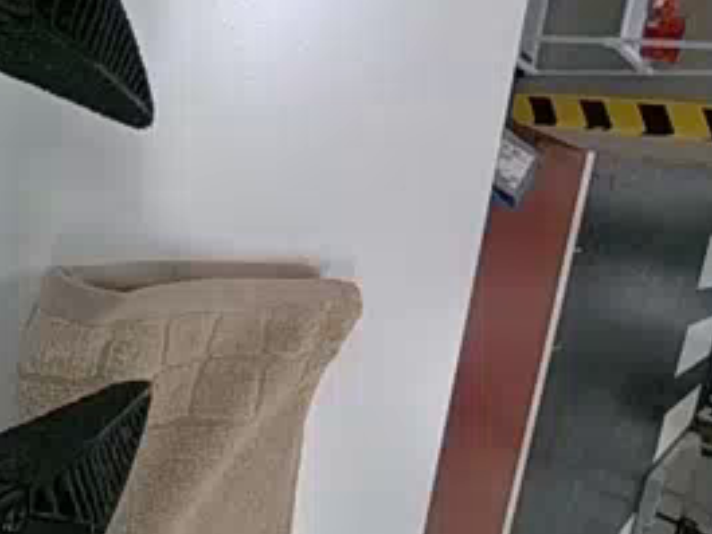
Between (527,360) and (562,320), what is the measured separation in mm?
392

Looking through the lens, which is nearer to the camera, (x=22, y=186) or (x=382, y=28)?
(x=22, y=186)

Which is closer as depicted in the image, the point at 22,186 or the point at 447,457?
the point at 22,186

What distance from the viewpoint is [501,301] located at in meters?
2.39

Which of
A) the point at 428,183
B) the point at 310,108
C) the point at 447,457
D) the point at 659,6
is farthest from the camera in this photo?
the point at 447,457

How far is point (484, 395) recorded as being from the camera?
2497mm

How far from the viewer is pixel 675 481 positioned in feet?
22.15

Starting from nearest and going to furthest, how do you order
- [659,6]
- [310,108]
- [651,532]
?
[310,108], [659,6], [651,532]

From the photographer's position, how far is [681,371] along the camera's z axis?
6.05 m

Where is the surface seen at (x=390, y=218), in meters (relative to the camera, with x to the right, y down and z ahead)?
(0.024, -0.033, 0.391)

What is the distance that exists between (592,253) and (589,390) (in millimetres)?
1049

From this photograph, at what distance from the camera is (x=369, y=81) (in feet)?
1.15

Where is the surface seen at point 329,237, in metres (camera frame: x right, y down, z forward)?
(-0.016, -0.018, 0.356)

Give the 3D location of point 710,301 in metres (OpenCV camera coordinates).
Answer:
(4.074, 0.402, 6.534)

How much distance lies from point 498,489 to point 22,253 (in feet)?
9.75

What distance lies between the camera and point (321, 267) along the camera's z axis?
14.06 inches

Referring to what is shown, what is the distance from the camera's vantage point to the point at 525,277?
8.246 feet

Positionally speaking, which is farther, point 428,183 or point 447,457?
point 447,457

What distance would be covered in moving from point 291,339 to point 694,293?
6.39 meters

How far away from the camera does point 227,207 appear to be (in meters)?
0.30

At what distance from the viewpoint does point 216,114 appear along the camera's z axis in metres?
0.29

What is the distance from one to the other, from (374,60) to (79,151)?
176 millimetres

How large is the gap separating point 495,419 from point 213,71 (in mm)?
2589
